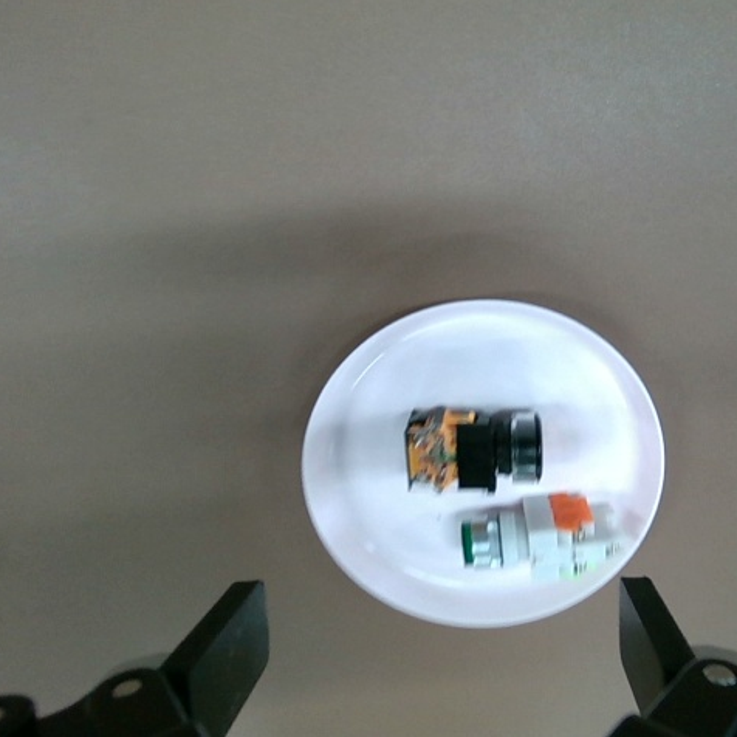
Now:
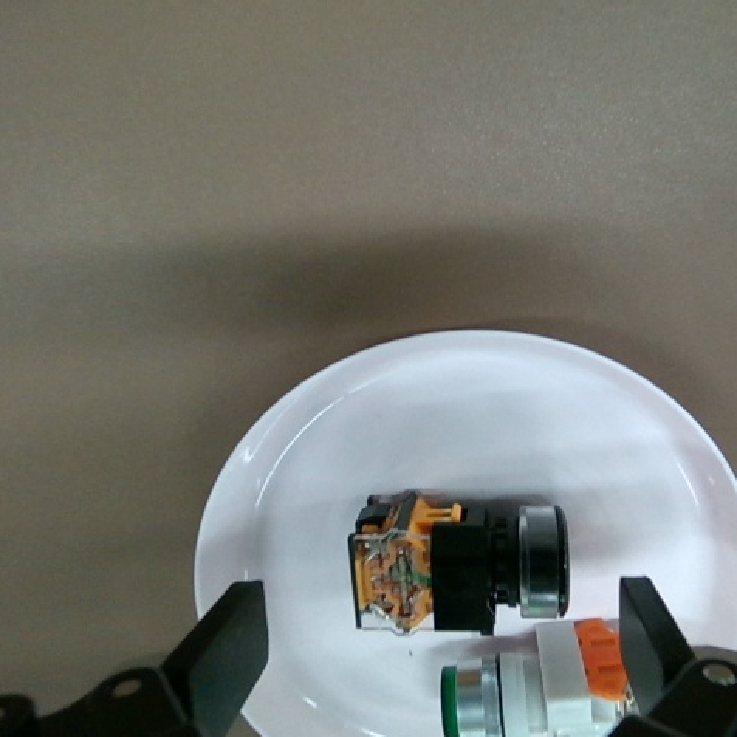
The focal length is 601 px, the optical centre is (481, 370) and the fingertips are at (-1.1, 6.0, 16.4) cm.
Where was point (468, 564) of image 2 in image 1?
[480, 447]
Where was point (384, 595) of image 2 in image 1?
[427, 467]
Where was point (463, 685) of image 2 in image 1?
[476, 530]
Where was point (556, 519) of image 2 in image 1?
[535, 422]
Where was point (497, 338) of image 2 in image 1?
[498, 305]
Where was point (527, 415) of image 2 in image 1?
[517, 354]
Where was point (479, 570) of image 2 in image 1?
[486, 451]
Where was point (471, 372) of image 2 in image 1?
[480, 327]
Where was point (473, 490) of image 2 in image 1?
[481, 404]
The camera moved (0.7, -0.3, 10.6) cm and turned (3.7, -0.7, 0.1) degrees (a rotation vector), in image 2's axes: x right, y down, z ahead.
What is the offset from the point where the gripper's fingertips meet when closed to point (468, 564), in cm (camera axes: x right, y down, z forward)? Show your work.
Same point in image 1: (480, 447)
Lens distortion: small
With the camera's turn undone = (480, 447) rotated by (-3.7, 0.7, -0.1) degrees = (488, 487)
Disparity in y = 487 - 564 = -77 px
Pixels from centre = 487 - 370 = 117 px
Depth = (focal length · move down - pixels from centre · move ahead) / disparity = (601 · (-0.3) - 117 · 10.6) / (-77) = (-180.3 - 1240.2) / (-77) = -1420.5 / (-77) = 18.4 cm
Right of the camera = (x - centre x) · depth / focal length = (468 - 481) · 18.4 / 601 = -0.4 cm
Down from the camera = (y - centre y) · depth / focal length = (564 - 370) · 18.4 / 601 = 5.9 cm
From the fingertips = (right, down, depth) - fingertips = (-0.4, 5.9, 18.4) - (-1.1, 6.0, 16.4) = (0.7, -0.1, 2.0) cm
Between the fingers? no
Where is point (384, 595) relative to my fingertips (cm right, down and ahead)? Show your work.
Same point in image 1: (427, 467)
Lens distortion: small
With the camera's turn undone = (427, 467) rotated by (-3.7, 0.7, -0.1) degrees = (434, 507)
Disparity in y = 507 - 595 = -88 px
Pixels from centre = 507 - 370 = 137 px
Depth = (focal length · move down - pixels from centre · move ahead) / disparity = (601 · (-0.3) - 137 · 10.6) / (-88) = (-180.3 - 1452.2) / (-88) = -1632.5 / (-88) = 18.6 cm
Right of the camera = (x - centre x) · depth / focal length = (384 - 481) · 18.6 / 601 = -3.0 cm
Down from the camera = (y - centre y) · depth / focal length = (595 - 370) · 18.6 / 601 = 7.0 cm
From the fingertips = (right, down, depth) - fingertips = (-3.0, 7.0, 18.6) - (-1.1, 6.0, 16.4) = (-1.9, 1.0, 2.2) cm
Between the fingers? no
